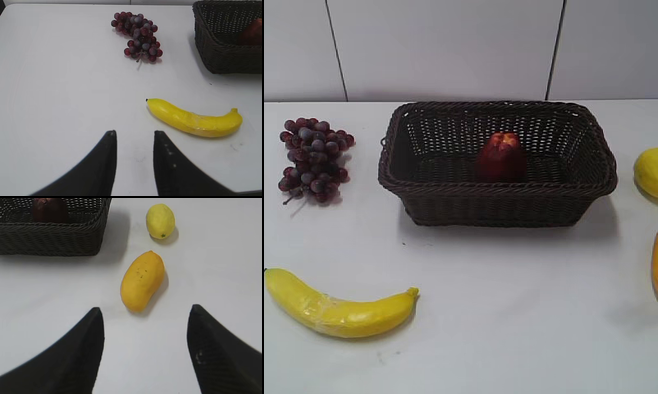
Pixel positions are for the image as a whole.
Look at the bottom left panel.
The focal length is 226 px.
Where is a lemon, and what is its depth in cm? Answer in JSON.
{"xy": [161, 220], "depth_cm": 44.7}
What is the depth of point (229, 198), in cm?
56.5
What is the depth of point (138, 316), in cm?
37.6
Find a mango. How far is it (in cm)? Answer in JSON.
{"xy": [142, 280], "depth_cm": 36.3}
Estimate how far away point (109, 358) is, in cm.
33.6
